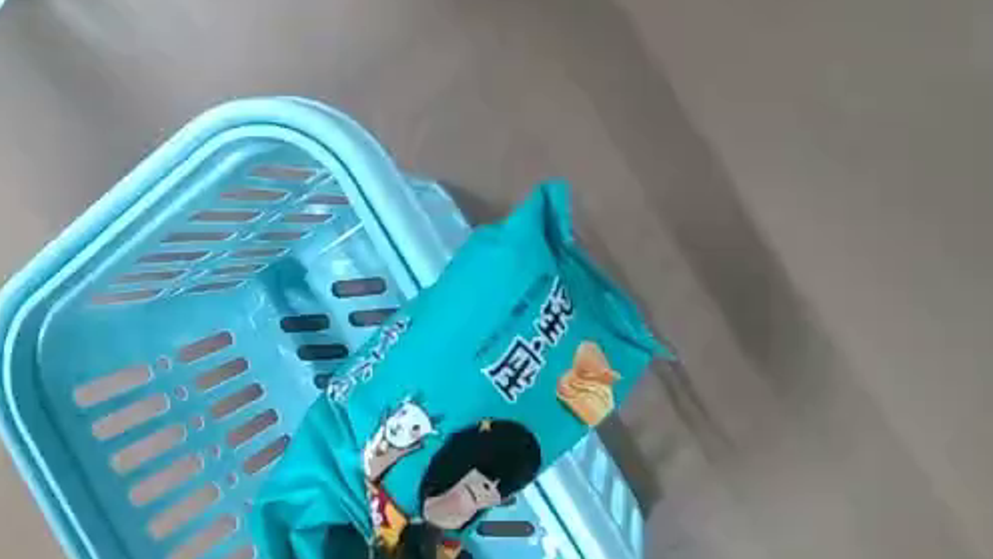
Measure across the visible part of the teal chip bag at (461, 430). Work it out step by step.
Real span ≈ 4.2 cm
Edges: (371, 335), (519, 490)
Span in the image = √((519 - 371)² + (490 - 335)²) = 214 px
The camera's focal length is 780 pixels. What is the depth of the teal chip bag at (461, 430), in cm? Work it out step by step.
Distance = focal length · real span / span in the image = 780 · 4.2 / 214 = 15.3 cm
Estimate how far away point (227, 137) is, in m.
0.301
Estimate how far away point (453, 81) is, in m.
0.450
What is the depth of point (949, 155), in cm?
37.5
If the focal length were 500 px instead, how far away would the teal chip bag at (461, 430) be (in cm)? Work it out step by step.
Distance = focal length · real span / span in the image = 500 · 4.2 / 214 = 9.8 cm
